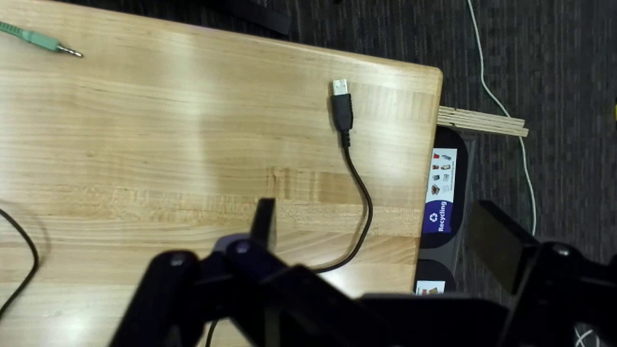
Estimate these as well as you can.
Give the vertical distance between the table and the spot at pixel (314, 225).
0.0 inches
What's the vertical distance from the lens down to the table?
11.6 inches
